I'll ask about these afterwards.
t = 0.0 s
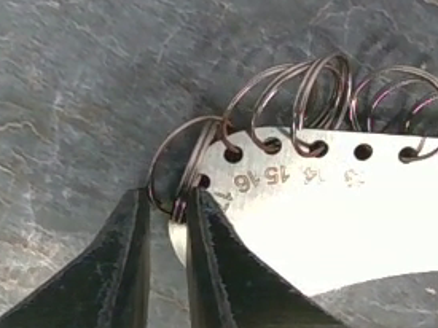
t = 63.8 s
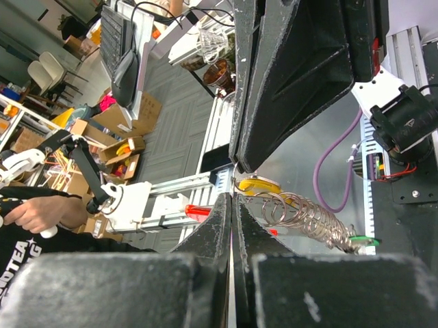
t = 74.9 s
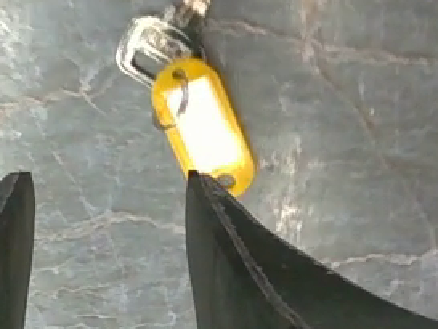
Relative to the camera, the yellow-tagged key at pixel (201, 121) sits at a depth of 21 centimetres.
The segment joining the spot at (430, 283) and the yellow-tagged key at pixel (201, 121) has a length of 9 centimetres.
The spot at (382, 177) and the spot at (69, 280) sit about 11 centimetres from each other.
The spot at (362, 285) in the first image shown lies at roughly 17 centimetres from the camera.
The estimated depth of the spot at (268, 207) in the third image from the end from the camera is 16 centimetres.
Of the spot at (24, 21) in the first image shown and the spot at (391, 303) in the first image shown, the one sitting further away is the spot at (391, 303) in the first image shown.
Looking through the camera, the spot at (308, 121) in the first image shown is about 15 centimetres away.
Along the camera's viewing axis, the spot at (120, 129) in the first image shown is 15 centimetres out.
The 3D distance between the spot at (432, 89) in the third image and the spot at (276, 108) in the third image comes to 5 centimetres.
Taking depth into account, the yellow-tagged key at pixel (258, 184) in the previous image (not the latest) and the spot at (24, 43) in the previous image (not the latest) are 559 centimetres apart.
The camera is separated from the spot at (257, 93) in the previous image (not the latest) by 14 centimetres.
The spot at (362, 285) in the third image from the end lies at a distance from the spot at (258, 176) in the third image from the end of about 4 centimetres.
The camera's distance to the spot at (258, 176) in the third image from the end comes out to 15 centimetres.
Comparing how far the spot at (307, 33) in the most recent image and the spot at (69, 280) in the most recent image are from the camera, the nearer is the spot at (307, 33) in the most recent image.
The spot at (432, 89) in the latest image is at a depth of 22 centimetres.
